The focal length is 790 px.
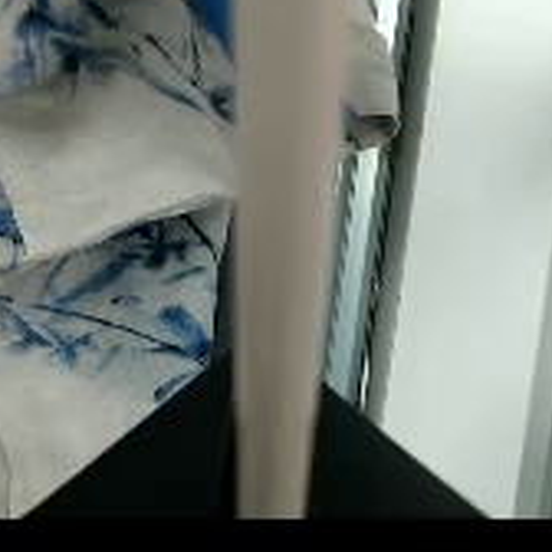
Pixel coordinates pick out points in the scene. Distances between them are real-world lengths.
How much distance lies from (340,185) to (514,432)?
116 millimetres

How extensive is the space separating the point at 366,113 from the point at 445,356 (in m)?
0.10

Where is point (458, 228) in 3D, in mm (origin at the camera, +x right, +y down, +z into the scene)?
(66, -17, 291)

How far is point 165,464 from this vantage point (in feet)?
0.25

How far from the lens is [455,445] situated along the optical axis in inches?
11.82

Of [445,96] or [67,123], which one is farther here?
[445,96]

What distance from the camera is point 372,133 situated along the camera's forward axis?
0.830 feet

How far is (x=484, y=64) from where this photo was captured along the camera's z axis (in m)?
0.29

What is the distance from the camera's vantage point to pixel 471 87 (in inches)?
11.26

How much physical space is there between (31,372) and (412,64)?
16.8 centimetres

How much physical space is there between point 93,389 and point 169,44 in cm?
10.7

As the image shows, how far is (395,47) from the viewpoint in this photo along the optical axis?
281mm

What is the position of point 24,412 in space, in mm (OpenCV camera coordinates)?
(-76, 41, 237)

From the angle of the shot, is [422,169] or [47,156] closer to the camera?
[47,156]

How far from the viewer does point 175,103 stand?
222 mm

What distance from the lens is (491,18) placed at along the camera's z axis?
11.22 inches

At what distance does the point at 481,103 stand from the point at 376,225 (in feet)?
0.19

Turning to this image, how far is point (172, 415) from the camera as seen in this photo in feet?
0.28

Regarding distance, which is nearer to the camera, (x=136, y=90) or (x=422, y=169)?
(x=136, y=90)

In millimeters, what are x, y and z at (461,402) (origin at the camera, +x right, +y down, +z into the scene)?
(69, 47, 299)

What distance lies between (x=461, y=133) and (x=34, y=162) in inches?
6.08
